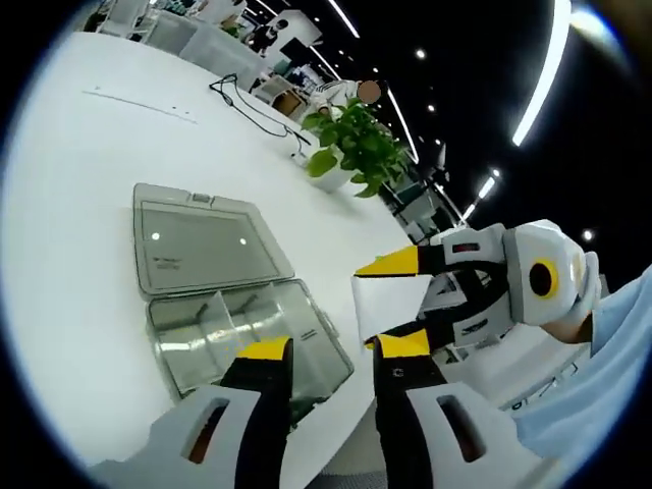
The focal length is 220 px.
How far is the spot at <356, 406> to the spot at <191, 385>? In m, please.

0.199

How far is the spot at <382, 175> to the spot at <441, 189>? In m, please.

5.151

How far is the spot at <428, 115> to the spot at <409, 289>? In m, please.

4.662

